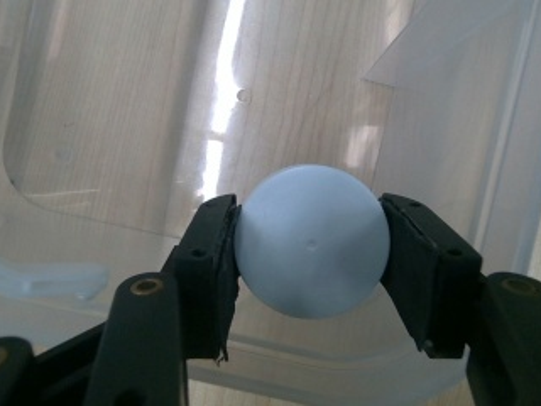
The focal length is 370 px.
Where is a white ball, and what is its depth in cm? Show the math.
Location: (311, 239)
Edge pixels: (235, 241), (389, 241)
Apparent span = 389 - 235 = 154 px
True span ≈ 3.7 cm
Distance = focal length × true span / apparent span = 370 × 3.7 / 154 = 8.9 cm
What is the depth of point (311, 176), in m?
0.085
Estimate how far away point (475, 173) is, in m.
0.173
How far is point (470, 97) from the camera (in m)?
0.171
